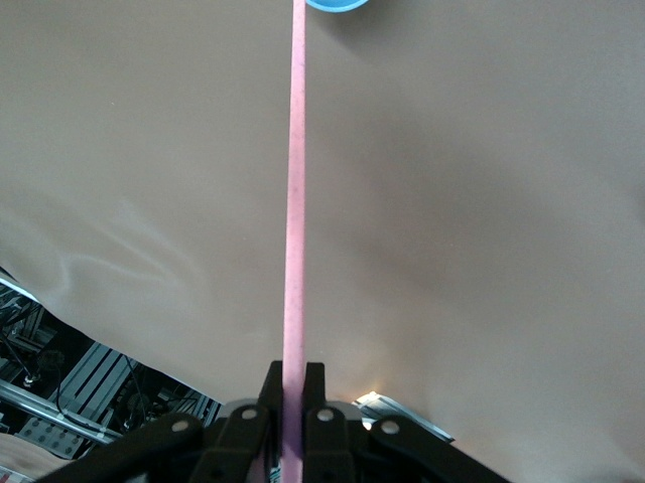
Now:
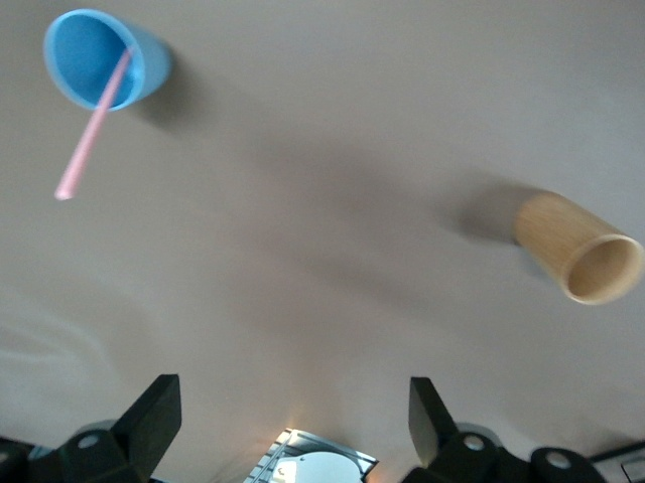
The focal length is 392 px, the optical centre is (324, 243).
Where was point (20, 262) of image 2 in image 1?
[142, 173]
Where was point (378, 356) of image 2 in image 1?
[498, 344]
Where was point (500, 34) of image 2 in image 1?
out of view
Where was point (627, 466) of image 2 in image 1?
out of view
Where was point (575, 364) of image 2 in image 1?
out of view
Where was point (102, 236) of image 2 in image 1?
[237, 161]
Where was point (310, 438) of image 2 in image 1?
[391, 404]
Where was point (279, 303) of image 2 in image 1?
[412, 270]
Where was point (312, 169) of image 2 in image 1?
[513, 127]
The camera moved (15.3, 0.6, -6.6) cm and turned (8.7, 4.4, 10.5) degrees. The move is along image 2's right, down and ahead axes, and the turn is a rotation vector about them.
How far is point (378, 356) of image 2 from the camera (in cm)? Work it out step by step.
Match in image 1: (498, 344)
Lens distortion: small
Corrected for the turn = (498, 344) rotated by (-8.7, -4.4, -10.5) degrees = (491, 374)
Parallax in x = 491 - 378 = 113 px
Pixels from centre = 491 - 324 = 167 px
Depth = (focal length * move right - pixels from centre * move ahead) / parallax = (392 * 15.3 - 167 * (-6.6)) / 113 = (5997.6 - (-1102.2)) / 113 = 7099.8 / 113 = 62.8 cm
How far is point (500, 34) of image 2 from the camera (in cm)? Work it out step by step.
Match in image 1: out of view, so can't triangulate
Depth ≈ 41.1 cm
